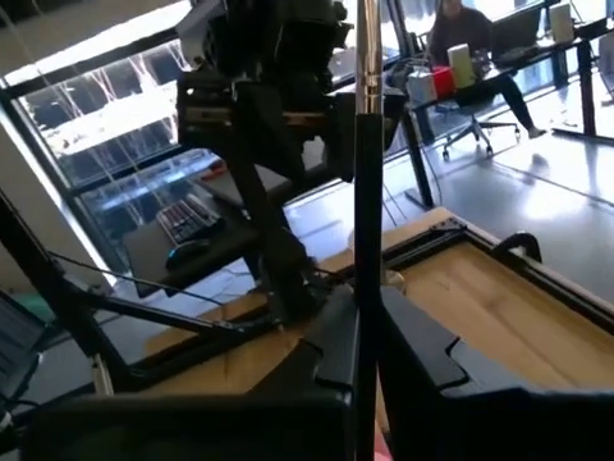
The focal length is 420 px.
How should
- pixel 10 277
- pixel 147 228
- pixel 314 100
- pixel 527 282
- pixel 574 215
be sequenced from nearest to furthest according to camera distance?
pixel 314 100, pixel 527 282, pixel 147 228, pixel 574 215, pixel 10 277

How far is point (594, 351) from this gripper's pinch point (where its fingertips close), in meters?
0.549

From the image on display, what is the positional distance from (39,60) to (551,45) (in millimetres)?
3550

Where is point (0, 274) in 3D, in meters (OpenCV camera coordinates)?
(-2.477, 0.358, 3.490)

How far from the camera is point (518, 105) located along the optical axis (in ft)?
9.827

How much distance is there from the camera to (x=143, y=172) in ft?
12.034

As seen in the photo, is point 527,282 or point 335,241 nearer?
point 527,282

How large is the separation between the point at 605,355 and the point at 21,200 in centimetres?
389.5

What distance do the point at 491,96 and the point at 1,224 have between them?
3114mm

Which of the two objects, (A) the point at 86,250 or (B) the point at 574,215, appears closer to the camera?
(B) the point at 574,215

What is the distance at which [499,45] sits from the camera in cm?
249.0

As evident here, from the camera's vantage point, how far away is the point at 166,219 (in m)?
1.435

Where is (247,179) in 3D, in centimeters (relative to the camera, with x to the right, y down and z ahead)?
(-9.9, -8.5, 70.6)

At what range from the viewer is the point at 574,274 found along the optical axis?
180.4 centimetres

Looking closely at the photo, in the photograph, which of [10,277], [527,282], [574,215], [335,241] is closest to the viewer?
[527,282]

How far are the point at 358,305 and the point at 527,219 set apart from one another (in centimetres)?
256.9

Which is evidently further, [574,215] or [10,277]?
[10,277]

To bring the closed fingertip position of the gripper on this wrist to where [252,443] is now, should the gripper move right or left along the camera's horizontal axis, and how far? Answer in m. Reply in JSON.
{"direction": "left", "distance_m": 0.022}

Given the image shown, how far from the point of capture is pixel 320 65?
334 mm

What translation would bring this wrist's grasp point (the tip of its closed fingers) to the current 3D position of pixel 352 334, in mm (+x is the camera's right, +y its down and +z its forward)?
(-9, 1, -32)

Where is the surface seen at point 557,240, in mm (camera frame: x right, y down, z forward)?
(1295, 50, 2063)

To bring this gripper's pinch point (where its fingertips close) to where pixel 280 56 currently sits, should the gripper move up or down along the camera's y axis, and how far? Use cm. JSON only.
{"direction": "up", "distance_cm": 15.3}

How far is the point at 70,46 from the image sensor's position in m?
3.211

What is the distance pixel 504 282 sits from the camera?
0.684 m

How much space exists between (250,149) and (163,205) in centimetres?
368.3

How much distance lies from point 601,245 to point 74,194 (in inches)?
150.59

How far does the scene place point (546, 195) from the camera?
2.481 meters
